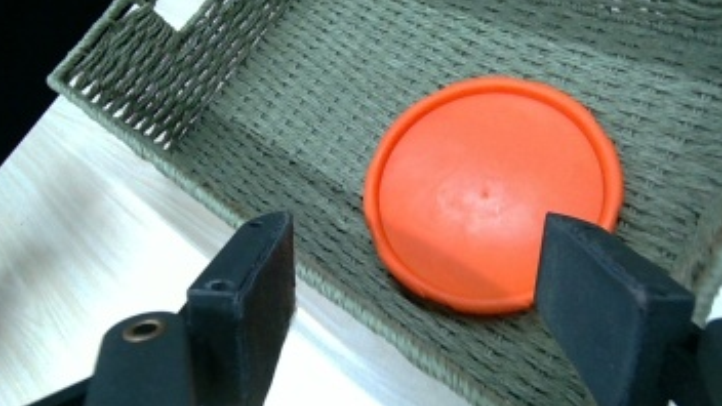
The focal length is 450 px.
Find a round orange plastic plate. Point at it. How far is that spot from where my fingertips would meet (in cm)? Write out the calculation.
Where the fingertips would meet: at (408, 235), depth ≈ 11.2 cm
Round orange plastic plate: at (495, 154), depth ≈ 27.7 cm
Ahead = object depth - fingertip depth = 27.7 - 11.2 = 16.5 cm
Right of the fingertips ≈ 6.7 cm
Down from the fingertips ≈ -4.0 cm
Total distance = √(ahead² + right² + down²) = √(16.5² + 6.7² + (-4.0)²) = 18.3 cm
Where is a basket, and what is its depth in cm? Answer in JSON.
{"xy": [253, 99], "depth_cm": 39.3}
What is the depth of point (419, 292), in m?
0.259
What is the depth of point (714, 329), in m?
0.066
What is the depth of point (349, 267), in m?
0.302
